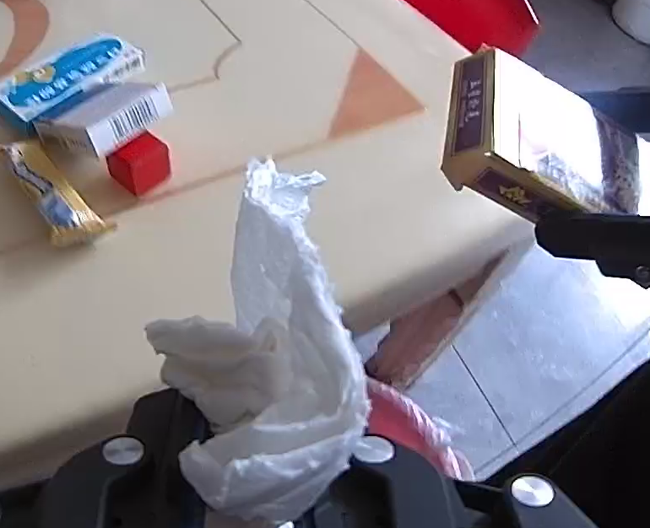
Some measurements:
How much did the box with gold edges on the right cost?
I can't tell its price from the photo.
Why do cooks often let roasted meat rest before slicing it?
Resting helps the meat hold on to its juices when it is cut.
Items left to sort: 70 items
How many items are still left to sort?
70 items
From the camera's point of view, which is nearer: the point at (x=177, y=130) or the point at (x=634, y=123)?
The point at (x=634, y=123)
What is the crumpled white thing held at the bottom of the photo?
A crumpled paper tissue
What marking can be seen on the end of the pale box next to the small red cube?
It has a black-and-white barcode.
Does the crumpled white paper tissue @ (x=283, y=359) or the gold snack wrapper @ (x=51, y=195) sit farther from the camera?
The gold snack wrapper
